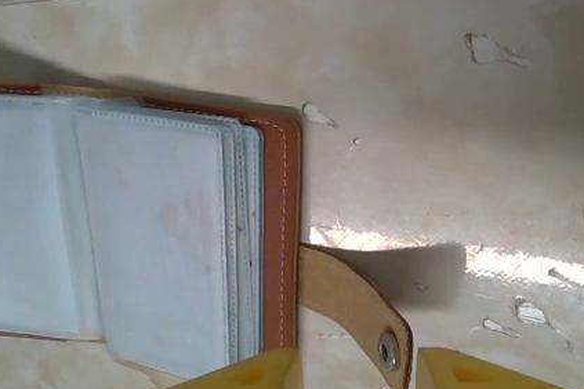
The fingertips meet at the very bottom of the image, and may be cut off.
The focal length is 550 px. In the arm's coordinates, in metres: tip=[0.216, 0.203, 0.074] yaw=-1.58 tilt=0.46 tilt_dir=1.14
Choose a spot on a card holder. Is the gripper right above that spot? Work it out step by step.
Card holder: pixel (122, 218)
Spot straight below the gripper: (455, 236)
Gap right in the image ≈ -0.110 m
Gap up in the image ≈ -0.005 m, ignoring height (the point only appears above the landing spot because of the viewpoint)
Image right, in the arm's axes = (cos(yaw), sin(yaw)) = (cos(-1.58), sin(-1.58)) = (-0.009, -1.000)
Image up, in the arm's axes = (-sin(yaw), cos(yaw)) = (1.000, -0.009)
Move = gap right · image right + gap up · image up = -0.110 · (-0.009, -1.000) + (-0.005) · (1.000, -0.009) = (-0.004, 0.110) m
New position = tip + move = (0.216, 0.203) + (-0.004, 0.110) = (0.212, 0.313) m
Distance to move = √((-0.004)² + 0.110²) = 0.110 m
Lined up (within 0.02 m)? 0.110 ≥ 0.02, so no
